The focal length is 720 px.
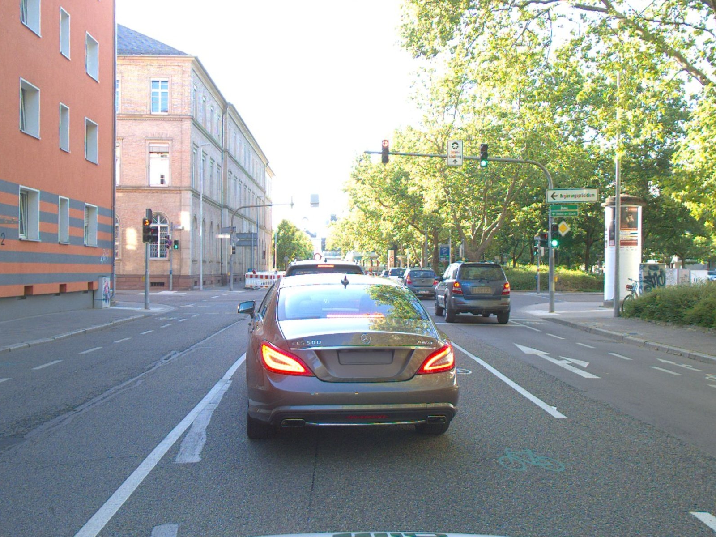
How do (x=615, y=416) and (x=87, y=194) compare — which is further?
(x=87, y=194)

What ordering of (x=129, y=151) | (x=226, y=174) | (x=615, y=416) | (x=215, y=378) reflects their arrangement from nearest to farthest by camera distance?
(x=615, y=416) → (x=215, y=378) → (x=129, y=151) → (x=226, y=174)

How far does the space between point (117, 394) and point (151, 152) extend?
3733 centimetres

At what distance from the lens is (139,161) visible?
144 ft

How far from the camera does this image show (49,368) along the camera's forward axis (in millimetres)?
11262

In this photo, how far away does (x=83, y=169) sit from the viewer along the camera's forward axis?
2379 cm

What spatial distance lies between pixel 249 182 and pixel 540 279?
1362 inches

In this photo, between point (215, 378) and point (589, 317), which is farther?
point (589, 317)

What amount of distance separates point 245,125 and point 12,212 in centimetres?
4668

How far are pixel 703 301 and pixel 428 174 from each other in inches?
1203

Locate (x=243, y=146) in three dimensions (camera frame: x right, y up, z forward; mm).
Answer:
(-10579, 10804, 66702)

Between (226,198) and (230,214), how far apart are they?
7.52 feet

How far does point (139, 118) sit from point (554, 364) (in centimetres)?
3726

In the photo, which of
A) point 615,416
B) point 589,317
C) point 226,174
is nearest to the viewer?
point 615,416

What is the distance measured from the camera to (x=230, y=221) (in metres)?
58.7

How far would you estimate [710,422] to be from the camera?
7.58m

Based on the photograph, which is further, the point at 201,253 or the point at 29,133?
the point at 201,253

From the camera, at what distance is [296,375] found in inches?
221

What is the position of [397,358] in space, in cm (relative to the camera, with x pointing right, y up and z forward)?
(31, -68, 573)

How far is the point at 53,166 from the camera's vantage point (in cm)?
2128

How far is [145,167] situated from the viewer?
144 ft

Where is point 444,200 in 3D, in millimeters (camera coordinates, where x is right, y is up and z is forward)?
(6385, 4771, 53212)

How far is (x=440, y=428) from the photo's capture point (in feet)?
20.3
